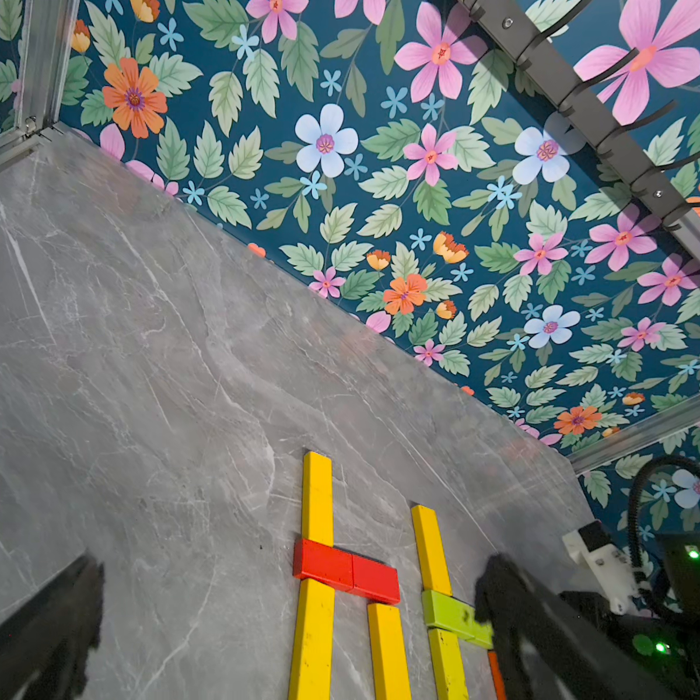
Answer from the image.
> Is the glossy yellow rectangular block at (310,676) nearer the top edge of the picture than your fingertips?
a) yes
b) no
b) no
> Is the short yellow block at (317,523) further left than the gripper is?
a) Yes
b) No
b) No
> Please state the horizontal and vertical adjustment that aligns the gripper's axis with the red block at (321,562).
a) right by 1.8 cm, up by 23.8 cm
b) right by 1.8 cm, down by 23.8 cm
b) right by 1.8 cm, down by 23.8 cm
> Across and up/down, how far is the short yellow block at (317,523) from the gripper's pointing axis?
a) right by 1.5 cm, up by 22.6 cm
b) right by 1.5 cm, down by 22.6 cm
b) right by 1.5 cm, down by 22.6 cm
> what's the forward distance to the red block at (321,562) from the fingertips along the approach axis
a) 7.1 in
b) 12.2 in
a) 7.1 in
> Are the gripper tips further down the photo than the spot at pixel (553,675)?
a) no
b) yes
a) no
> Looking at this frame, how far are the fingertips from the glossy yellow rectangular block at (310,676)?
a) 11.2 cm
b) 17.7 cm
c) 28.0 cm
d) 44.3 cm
c) 28.0 cm
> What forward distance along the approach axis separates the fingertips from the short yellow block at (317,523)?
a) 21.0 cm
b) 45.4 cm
a) 21.0 cm
